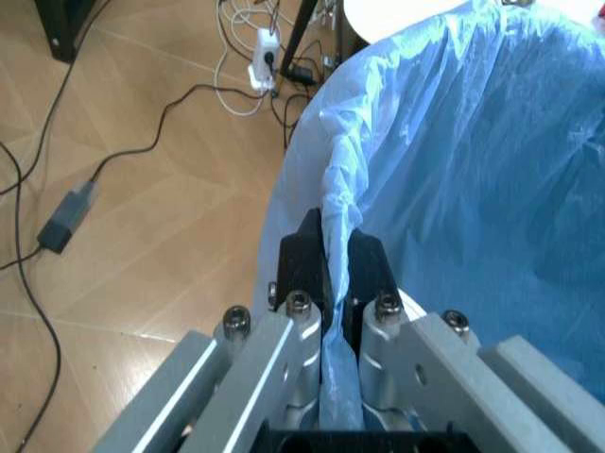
Judging by eye, the light-blue bag seen at <473, 141> is 17.4 cm from the camera.
The distance between the lens and the point at <172, 328> is 80.1 cm.
The range from the camera to the point at <89, 360> is 72.0 cm.
The range from the camera to the point at <429, 288> is 23.0 cm.
The distance from the point at <429, 288> to the light-blue bag seen at <473, 141> is 9.0 cm.
The camera's distance to the point at <213, 92> is greater than its distance to the point at <460, 185> by 93.7 cm.
